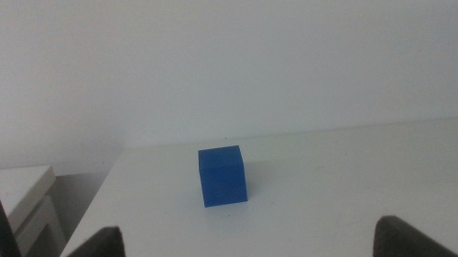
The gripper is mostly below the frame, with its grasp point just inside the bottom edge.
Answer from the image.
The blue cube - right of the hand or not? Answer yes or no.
No.
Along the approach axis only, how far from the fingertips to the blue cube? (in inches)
13.5 inches.
